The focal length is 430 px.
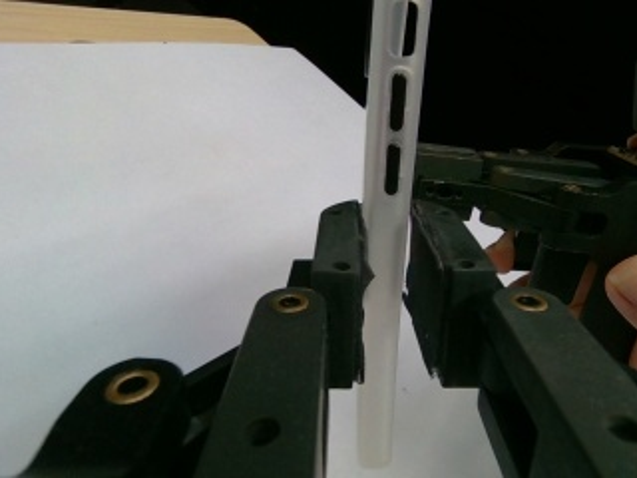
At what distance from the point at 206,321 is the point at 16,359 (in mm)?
86

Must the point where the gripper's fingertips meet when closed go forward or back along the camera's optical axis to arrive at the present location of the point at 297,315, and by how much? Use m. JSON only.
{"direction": "back", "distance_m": 0.039}

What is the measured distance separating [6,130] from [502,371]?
327mm

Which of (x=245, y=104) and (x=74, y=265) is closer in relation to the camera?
(x=74, y=265)

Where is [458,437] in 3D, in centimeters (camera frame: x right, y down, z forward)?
(9.0, 12.7, 26.9)

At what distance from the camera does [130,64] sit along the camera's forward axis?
388mm

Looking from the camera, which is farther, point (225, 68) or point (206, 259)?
point (225, 68)

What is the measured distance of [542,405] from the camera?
0.051 metres

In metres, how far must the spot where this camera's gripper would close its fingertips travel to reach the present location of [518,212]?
0.055

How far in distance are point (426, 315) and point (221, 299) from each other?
0.654 feet

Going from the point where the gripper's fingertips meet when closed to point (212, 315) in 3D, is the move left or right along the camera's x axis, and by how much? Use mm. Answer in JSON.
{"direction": "left", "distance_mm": 82}

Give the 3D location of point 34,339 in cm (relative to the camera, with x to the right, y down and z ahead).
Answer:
(-13.1, 4.7, 21.2)

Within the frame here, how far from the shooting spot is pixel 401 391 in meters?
0.276

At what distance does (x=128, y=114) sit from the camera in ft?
1.133

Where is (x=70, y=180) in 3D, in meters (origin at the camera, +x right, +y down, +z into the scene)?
(-0.153, -0.037, 0.282)

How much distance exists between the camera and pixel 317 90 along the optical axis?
0.518 meters

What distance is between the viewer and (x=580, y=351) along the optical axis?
0.058 m

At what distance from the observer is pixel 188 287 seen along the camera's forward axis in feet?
0.867

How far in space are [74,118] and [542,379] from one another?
34.9 cm

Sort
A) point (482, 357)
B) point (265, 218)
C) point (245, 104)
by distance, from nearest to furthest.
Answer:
point (482, 357) < point (265, 218) < point (245, 104)

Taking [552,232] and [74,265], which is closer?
[552,232]

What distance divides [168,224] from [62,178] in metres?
0.067

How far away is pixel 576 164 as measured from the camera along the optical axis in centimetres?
16.2

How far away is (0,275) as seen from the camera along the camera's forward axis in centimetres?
22.6

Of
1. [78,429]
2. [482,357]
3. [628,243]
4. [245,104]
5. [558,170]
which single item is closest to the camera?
[78,429]

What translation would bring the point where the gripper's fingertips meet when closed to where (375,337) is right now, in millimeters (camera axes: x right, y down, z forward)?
(-5, 24, 3)

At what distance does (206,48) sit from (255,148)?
0.159 meters
